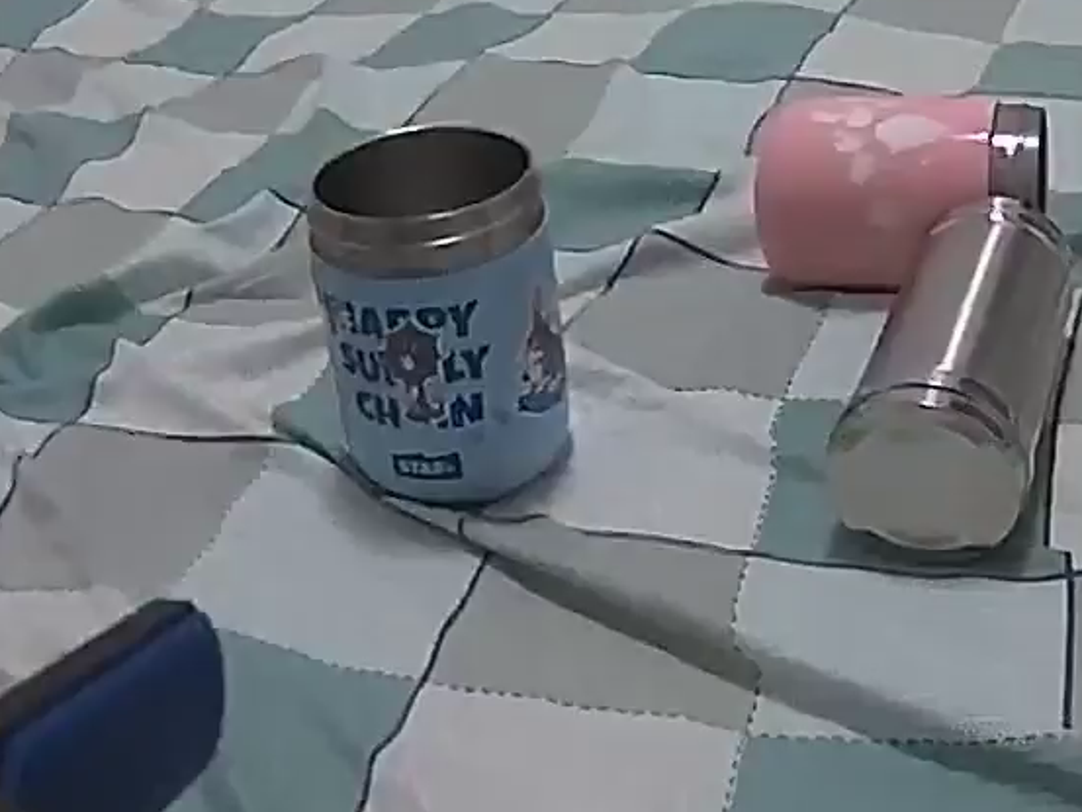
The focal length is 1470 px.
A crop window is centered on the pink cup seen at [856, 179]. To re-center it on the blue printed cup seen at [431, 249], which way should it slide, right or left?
left
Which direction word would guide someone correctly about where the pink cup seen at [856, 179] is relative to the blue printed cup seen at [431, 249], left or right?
right
